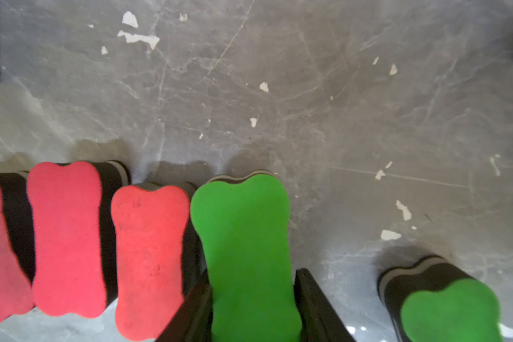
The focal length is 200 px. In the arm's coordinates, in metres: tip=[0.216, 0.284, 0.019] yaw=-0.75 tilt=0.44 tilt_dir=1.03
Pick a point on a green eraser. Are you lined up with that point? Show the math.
Green eraser: pixel (247, 247)
Where the gripper would land: (254, 279)
Error right in the picture ≈ -0.001 m
Error up in the picture ≈ 0.022 m
Picture right, in the arm's axes = (cos(yaw), sin(yaw)) = (cos(-0.75), sin(-0.75)) = (0.732, -0.682)
Picture up, in the arm's axes = (-sin(yaw), cos(yaw)) = (0.682, 0.732)
Move = error right · picture right + error up · picture up = -0.001 · (0.732, -0.682) + 0.022 · (0.682, 0.732) = (0.014, 0.017) m
New position = tip + move = (0.216, 0.284) + (0.014, 0.017) = (0.230, 0.301) m
Distance to move = √(0.014² + 0.017²) = 0.022 m
Lined up (within 0.02 m)? 0.022 ≥ 0.02, so no
